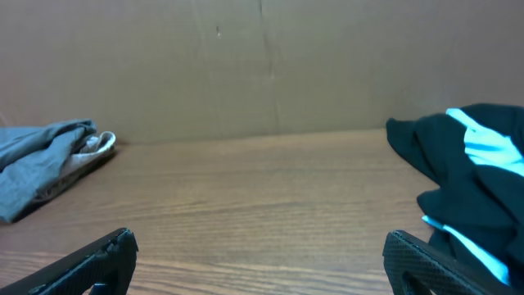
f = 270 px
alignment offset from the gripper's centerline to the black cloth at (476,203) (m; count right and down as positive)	0.252, 0.118
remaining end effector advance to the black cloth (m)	0.182
